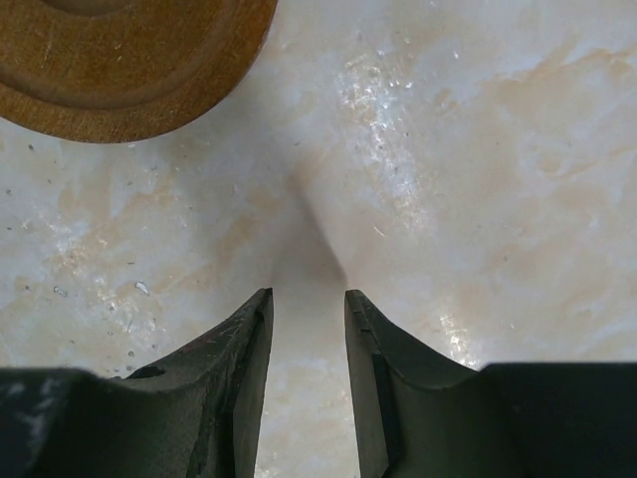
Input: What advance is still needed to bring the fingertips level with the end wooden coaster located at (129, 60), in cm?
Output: 3.1 centimeters
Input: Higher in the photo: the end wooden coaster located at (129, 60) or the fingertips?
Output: the end wooden coaster located at (129, 60)
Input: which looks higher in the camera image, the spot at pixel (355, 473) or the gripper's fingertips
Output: the gripper's fingertips
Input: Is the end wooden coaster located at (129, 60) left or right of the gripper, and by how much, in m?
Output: left: 0.050 meters
